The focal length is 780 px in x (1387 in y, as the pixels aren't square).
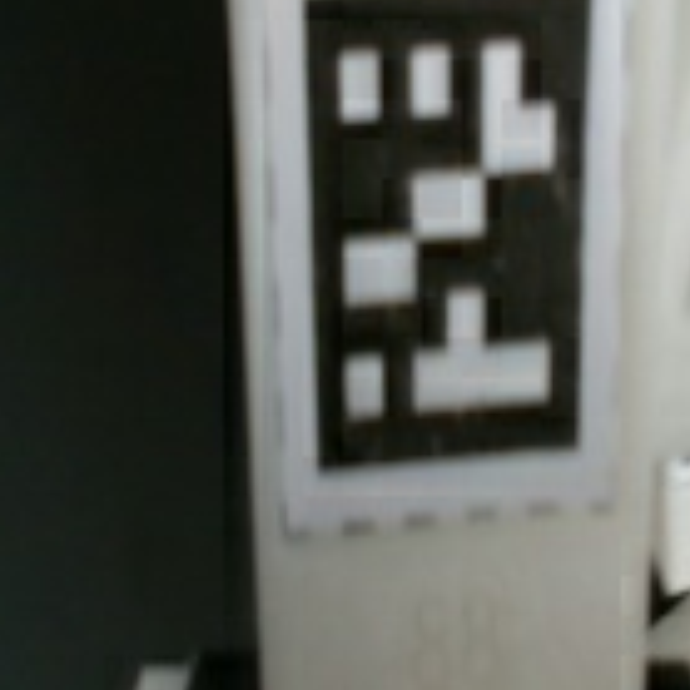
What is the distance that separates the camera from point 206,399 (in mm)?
244

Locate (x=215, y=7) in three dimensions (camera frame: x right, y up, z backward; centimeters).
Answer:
(-3.7, 5.4, -22.4)

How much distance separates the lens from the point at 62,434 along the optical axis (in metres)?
0.247

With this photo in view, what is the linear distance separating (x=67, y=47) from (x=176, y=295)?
0.050 meters

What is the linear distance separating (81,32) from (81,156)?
0.020m

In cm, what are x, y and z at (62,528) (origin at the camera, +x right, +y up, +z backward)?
(-8.8, -3.2, -25.3)

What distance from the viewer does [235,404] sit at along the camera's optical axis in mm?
244

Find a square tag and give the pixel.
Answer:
(439,215)

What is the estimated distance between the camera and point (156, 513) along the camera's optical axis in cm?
25.1

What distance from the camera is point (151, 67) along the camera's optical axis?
0.228m

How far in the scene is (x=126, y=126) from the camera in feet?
0.758

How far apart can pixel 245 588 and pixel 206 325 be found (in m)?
0.050

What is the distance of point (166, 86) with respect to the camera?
229 millimetres

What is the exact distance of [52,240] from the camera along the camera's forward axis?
0.237 meters
